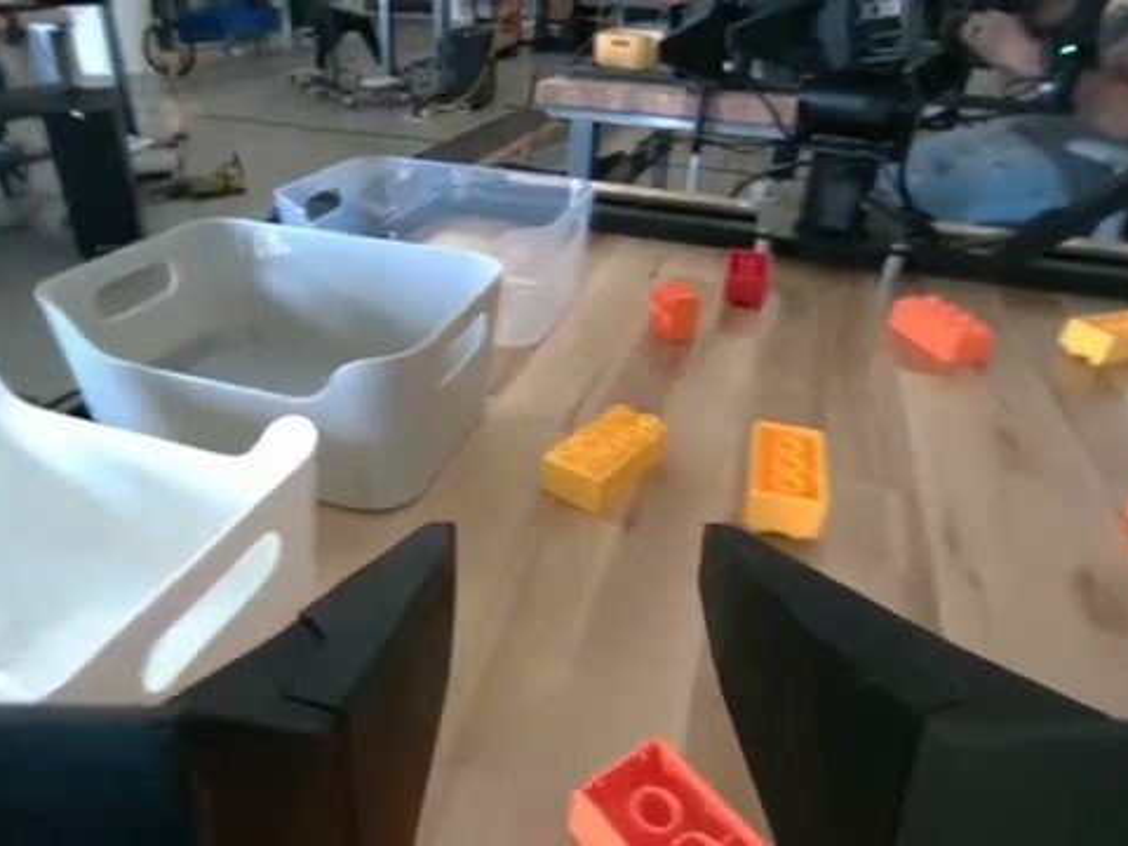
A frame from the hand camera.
If the arm drove the camera straight at either of the orange block seen at (931, 320) or the yellow-orange block seen at (598, 461) at the same speed, which would leave less time to stop before impact?
a: the yellow-orange block b: the orange block
a
In a depth visualization where nearer surfaces are drawn brighter, which would appear darker, the orange block seen at (931, 320) or the yellow-orange block seen at (598, 461)?
a: the orange block b: the yellow-orange block
a
Counting the orange block seen at (931, 320) and the orange-red block seen at (675, 297), how many lie further right in the image than the orange-red block seen at (675, 297): none or one?
a: one b: none
a
Were this image turned on its side counterclockwise, would the orange-red block seen at (675, 297) be shown above or below the orange block seen at (931, 320)?
a: below b: above
a
